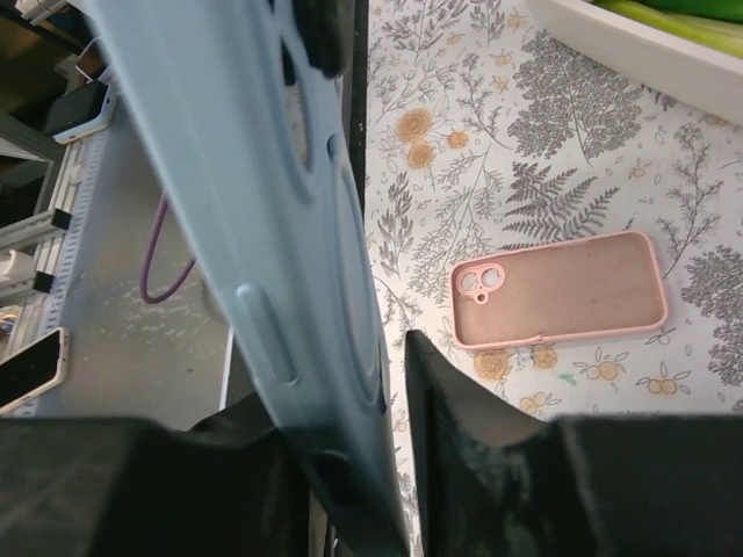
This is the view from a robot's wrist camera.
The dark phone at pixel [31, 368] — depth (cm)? It's roughly 61.8 cm from the lens.
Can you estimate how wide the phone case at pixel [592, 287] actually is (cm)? Looks like 7.4 cm.
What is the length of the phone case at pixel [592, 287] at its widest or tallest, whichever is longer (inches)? Roughly 6.0 in.
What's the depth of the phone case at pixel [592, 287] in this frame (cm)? 33.6 cm or so.
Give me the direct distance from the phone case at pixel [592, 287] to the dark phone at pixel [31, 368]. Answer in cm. I'd say 70.3 cm.
